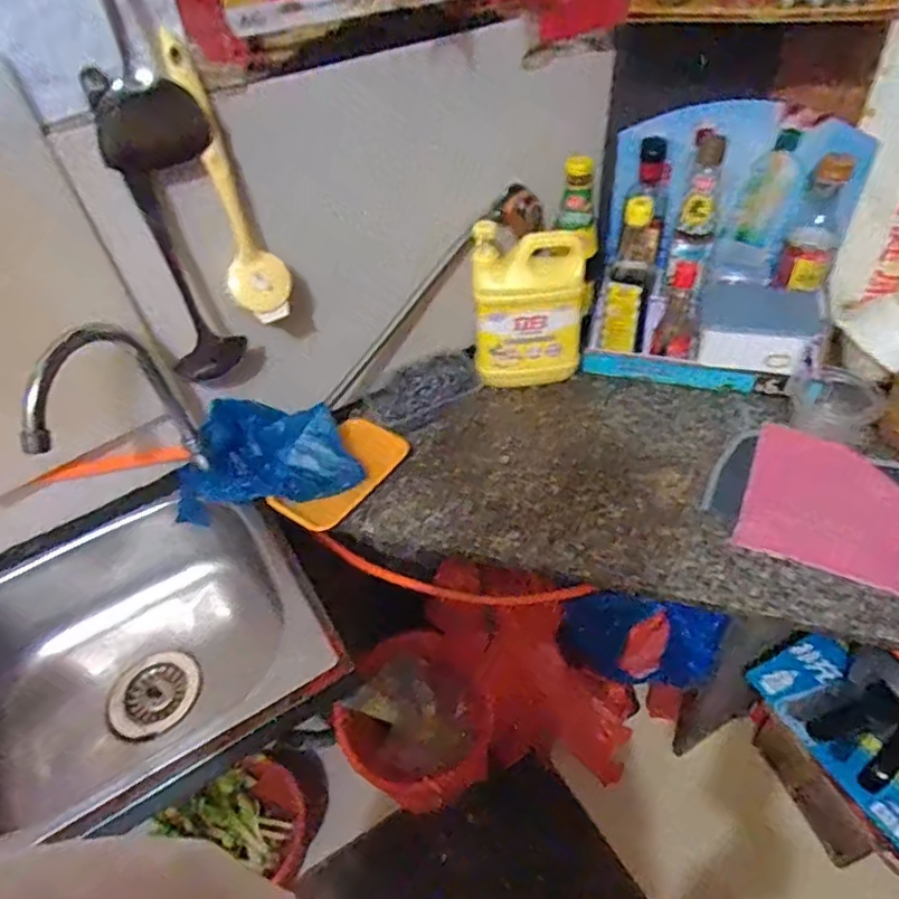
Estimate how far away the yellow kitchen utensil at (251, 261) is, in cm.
64.8
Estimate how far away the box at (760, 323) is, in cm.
93.0
